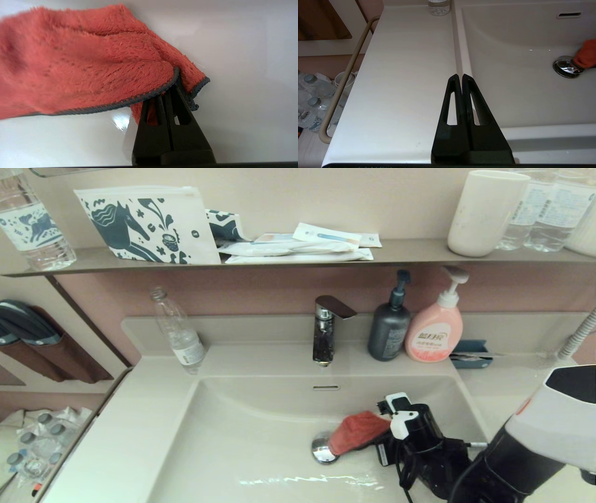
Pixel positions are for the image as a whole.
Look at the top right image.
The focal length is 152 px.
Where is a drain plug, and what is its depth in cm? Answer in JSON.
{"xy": [565, 66], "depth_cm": 40.9}
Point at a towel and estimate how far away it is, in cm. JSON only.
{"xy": [586, 56], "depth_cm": 38.9}
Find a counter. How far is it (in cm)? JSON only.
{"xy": [402, 81], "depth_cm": 34.0}
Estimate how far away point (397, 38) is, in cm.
43.6
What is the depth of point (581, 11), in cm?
39.5
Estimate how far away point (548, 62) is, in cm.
44.0
